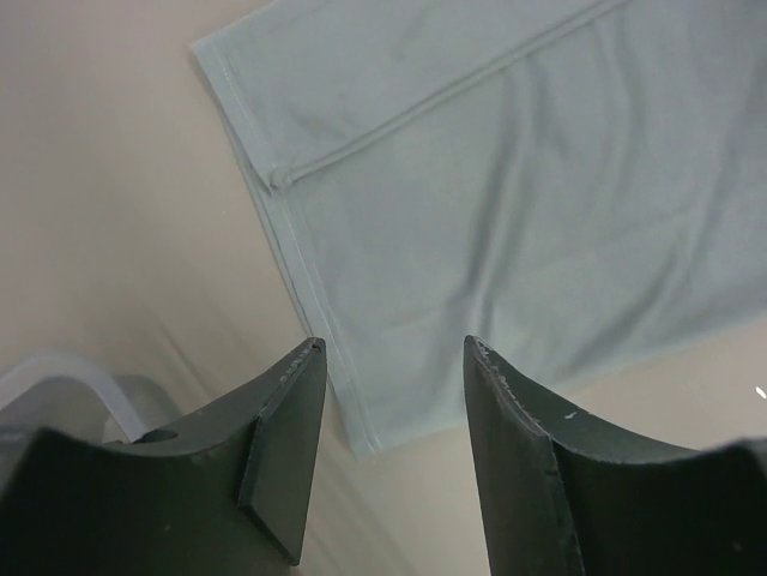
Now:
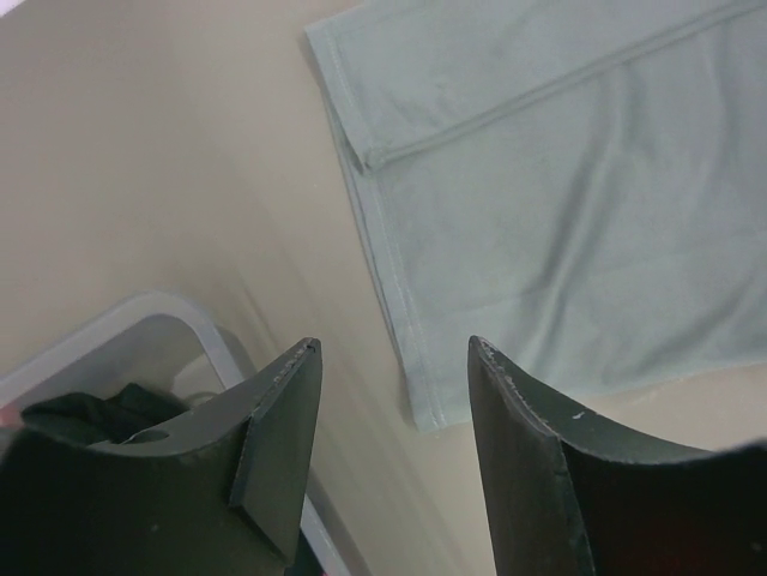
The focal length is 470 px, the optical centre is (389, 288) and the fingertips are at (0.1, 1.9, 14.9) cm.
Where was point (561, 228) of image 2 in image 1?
[480, 232]
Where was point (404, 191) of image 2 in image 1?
[316, 209]
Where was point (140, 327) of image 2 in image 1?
[37, 392]
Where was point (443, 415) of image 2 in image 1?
[379, 440]
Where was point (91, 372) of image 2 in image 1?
out of view
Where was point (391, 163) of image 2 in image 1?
[298, 181]
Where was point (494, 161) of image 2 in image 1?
[405, 169]
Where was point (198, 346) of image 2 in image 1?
[102, 408]
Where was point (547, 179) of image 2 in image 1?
[461, 182]
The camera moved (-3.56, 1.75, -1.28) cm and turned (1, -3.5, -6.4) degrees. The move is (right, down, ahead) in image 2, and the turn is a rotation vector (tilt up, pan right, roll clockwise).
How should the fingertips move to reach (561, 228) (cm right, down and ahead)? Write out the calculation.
In image 1: (480, 232)
Lens distortion: small
With the camera's turn undone = (480, 232) rotated by (-1, 3.5, 6.4) degrees = (515, 252)
Parallax in x = 515 − 561 = -46 px
Pixels from centre = 515 − 389 = 126 px
Depth = (focal length × move right − pixels from centre × move ahead) ÷ parallax = (470 × (-3.56) − 126 × (-1.28)) ÷ (-46) = (-1673.2 − (-161.28)) ÷ (-46) = -1511.92 ÷ (-46) = 32.9 cm
Right of the camera = (x − centre x) × depth ÷ focal length = (561 − 389) × 32.9 ÷ 470 = 12.0 cm
Down from the camera = (y − centre y) × depth ÷ focal length = (228 − 288) × 32.9 ÷ 470 = -4.2 cm
From the fingertips = (right, down, depth) − fingertips = (12.0, -4.2, 32.9) − (0.1, 1.9, 14.9) = (11.9, -6.1, 18.0) cm
Between the fingers? no
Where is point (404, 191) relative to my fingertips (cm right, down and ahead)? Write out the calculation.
In image 1: (316, 209)
Lens distortion: small
With the camera's turn undone = (316, 209) rotated by (-1, 3.5, 6.4) degrees = (354, 212)
Parallax in x = 354 − 404 = -50 px
Pixels from centre = 354 − 389 = -35 px
Depth = (focal length × move right − pixels from centre × move ahead) ÷ parallax = (470 × (-3.56) − (-35) × (-1.28)) ÷ (-50) = (-1673.2 − 44.8) ÷ (-50) = -1718 ÷ (-50) = 34.4 cm
Right of the camera = (x − centre x) × depth ÷ focal length = (404 − 389) × 34.4 ÷ 470 = 1.1 cm
Down from the camera = (y − centre y) × depth ÷ focal length = (191 − 288) × 34.4 ÷ 470 = -7.1 cm
From the fingertips = (right, down, depth) − fingertips = (1.1, -7.1, 34.4) − (0.1, 1.9, 14.9) = (1.0, -9.0, 19.5) cm
Between the fingers? no
